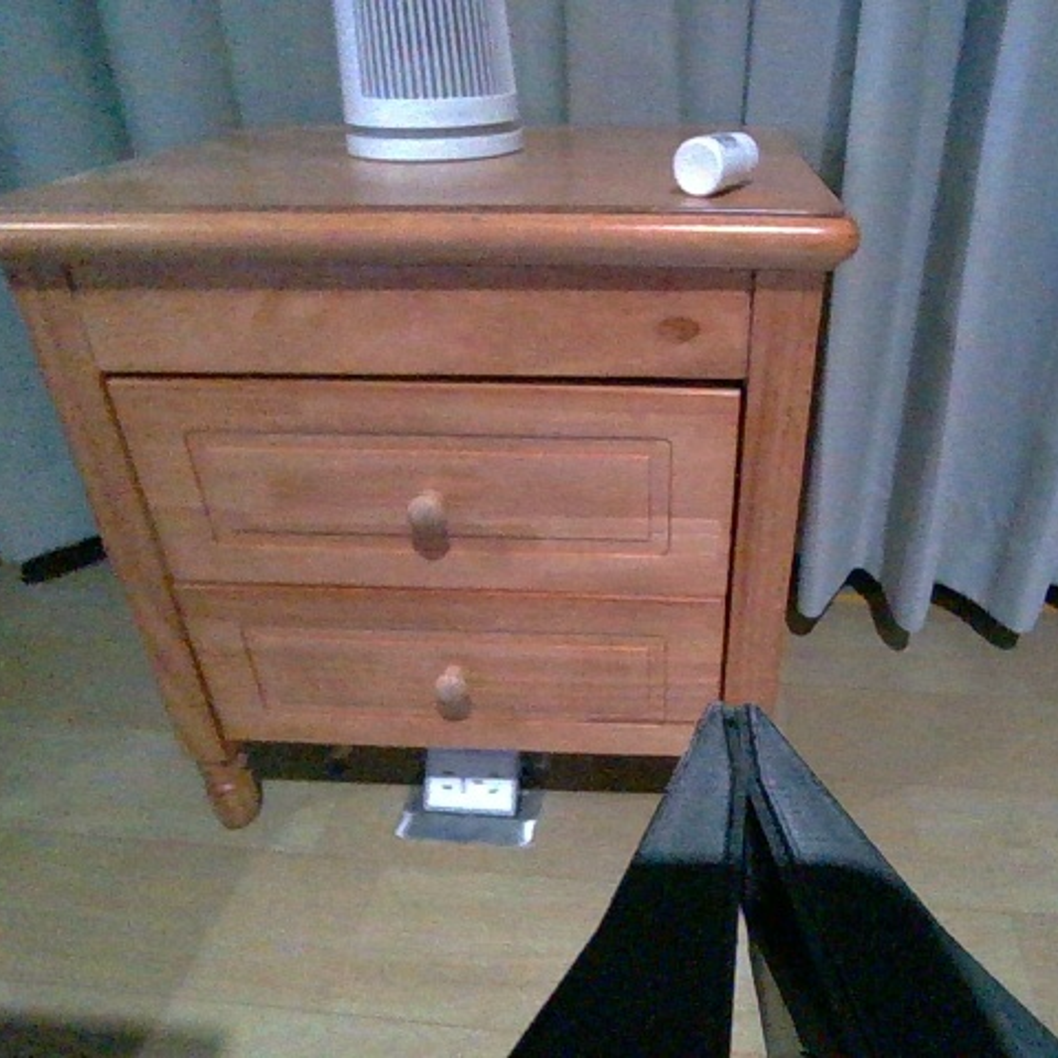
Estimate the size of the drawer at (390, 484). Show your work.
True size ~ 38.0 cm
Opposite edges: (139, 478), (732, 493)
Size in the image = sqrt((732 - 139)**2 + (493 - 478)**2) = 593 px
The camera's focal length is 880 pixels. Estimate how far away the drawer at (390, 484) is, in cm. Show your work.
Distance = focal length * true size / size in the image = 880 * 38.0 / 593 = 56.4 cm
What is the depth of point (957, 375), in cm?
79.9
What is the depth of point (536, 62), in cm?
75.8
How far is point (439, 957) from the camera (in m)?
0.65
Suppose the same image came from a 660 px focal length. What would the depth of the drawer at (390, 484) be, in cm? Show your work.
Distance = focal length * true size / size in the image = 660 * 38.0 / 593 = 42.3 cm
